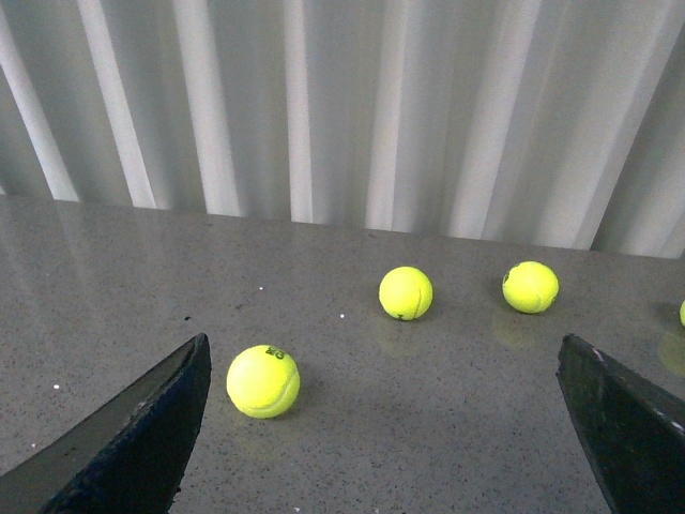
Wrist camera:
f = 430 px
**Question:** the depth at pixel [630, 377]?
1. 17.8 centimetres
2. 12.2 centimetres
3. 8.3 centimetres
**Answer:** 3

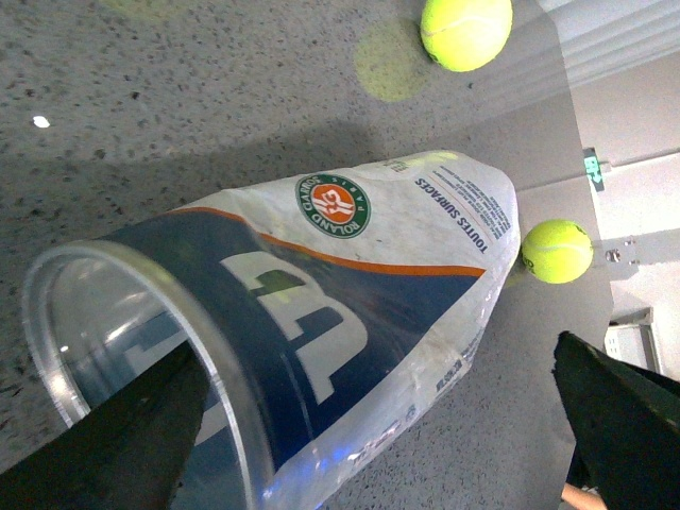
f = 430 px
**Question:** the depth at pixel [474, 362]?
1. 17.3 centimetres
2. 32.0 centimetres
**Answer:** 2

